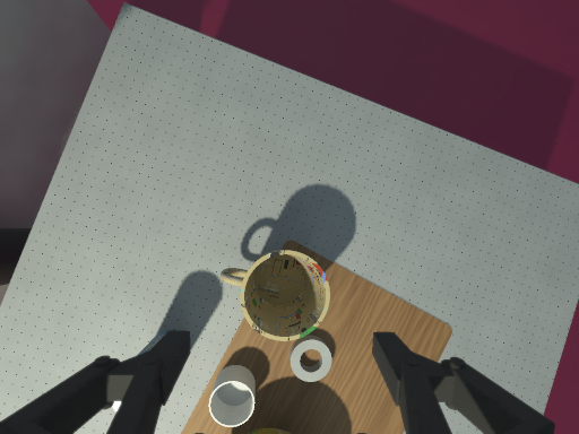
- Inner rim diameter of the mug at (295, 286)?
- 9 centimetres.
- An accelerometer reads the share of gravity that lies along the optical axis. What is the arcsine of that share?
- 85°.
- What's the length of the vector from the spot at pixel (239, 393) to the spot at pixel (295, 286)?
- 17 centimetres.
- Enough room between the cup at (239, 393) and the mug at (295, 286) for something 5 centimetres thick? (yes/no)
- Yes.
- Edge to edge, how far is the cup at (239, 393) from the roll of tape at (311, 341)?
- 6 centimetres.
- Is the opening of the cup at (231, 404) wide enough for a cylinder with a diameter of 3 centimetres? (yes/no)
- Yes.
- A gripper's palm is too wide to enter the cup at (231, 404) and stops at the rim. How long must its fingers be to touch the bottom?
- 5 centimetres.
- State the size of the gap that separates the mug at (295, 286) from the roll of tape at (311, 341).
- 5 centimetres.
